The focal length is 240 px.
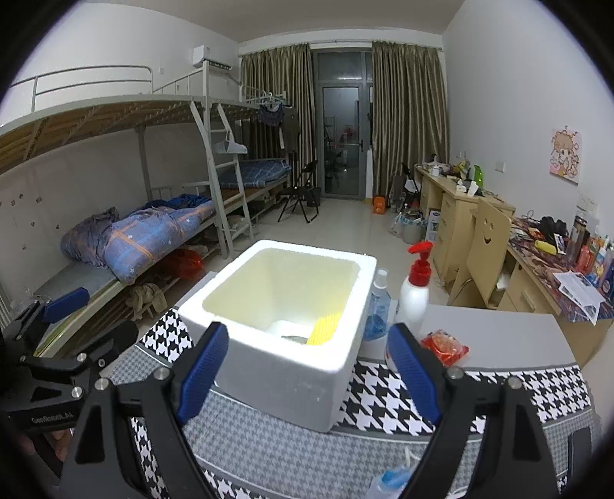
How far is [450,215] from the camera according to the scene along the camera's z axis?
1531 mm

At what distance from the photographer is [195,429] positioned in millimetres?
230

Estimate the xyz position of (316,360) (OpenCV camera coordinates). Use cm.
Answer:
(0.7, 7.4, 16.5)

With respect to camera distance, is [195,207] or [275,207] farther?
[275,207]

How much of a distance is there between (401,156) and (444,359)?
11.392 ft

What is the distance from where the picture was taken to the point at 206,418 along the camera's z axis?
248 mm

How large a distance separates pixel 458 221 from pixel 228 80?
384.0cm

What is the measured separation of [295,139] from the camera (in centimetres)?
322.3

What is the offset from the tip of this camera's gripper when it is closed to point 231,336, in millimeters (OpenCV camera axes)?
(-65, 27, 57)

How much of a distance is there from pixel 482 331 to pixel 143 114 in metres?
2.334

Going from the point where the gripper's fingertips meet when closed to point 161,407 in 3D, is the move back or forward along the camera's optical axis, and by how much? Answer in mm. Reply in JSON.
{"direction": "back", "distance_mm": 73}

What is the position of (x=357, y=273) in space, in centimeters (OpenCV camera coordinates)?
(6.2, 1.5, 29.1)

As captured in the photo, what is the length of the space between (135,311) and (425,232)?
2.753 metres

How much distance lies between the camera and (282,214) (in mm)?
3221

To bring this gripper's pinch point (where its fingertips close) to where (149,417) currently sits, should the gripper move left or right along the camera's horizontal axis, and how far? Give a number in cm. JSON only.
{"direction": "left", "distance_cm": 5.2}

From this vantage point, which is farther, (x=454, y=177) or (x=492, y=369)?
(x=454, y=177)

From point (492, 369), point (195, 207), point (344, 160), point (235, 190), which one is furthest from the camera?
point (344, 160)

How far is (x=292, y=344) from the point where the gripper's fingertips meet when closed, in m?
0.060

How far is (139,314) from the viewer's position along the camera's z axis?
1.307 metres

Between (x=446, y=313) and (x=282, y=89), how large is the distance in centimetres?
388.9

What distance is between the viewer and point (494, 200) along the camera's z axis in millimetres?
1370

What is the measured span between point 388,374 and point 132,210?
2.581 meters

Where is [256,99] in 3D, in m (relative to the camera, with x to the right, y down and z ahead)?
(-0.654, -2.108, 2.480)

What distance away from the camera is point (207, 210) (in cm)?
176.1

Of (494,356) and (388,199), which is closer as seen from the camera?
(494,356)

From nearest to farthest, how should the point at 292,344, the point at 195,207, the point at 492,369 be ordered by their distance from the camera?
the point at 292,344
the point at 492,369
the point at 195,207

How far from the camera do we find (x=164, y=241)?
3.846 feet
